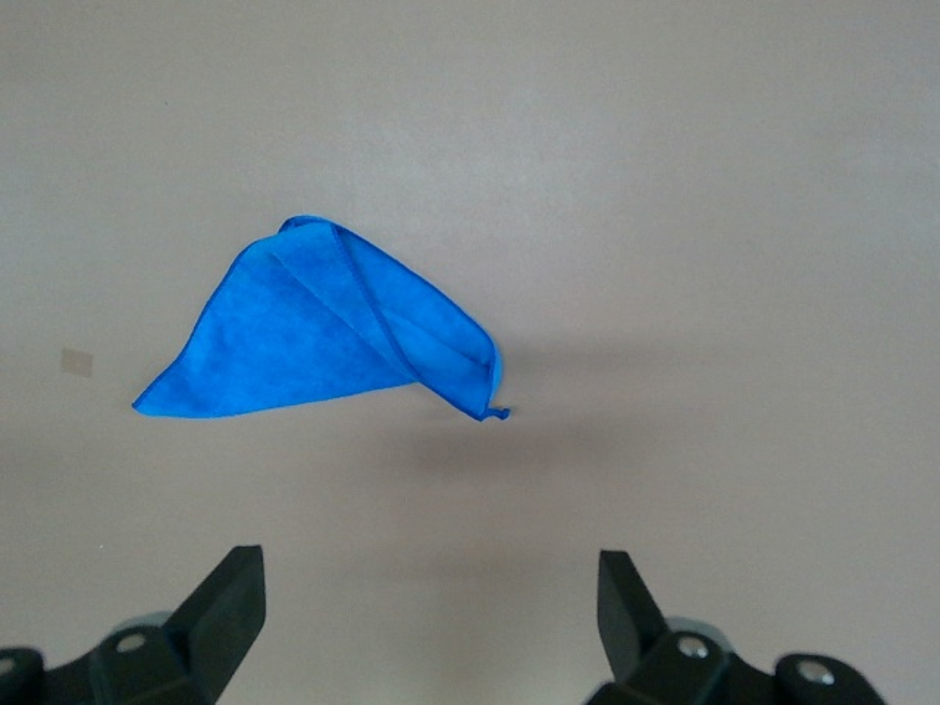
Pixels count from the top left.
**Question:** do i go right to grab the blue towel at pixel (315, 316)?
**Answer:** No.

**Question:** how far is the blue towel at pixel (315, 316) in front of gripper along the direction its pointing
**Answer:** Roughly 38.6 cm.

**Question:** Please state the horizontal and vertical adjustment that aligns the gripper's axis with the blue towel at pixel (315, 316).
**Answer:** 13.6 cm to the left, 5.2 cm up.

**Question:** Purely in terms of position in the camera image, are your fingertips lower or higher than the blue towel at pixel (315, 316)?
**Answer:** Lower.

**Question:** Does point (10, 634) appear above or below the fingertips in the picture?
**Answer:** Below.

